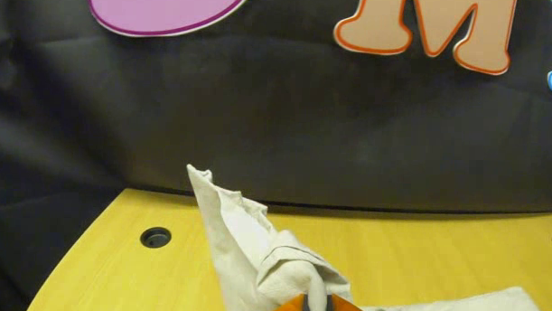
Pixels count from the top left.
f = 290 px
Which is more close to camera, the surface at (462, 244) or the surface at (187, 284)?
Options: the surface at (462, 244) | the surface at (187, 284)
the surface at (187, 284)

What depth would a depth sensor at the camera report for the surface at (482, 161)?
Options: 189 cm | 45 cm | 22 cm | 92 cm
45 cm

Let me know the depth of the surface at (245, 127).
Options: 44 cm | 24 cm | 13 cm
44 cm

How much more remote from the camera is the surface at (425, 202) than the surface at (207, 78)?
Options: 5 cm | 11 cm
11 cm

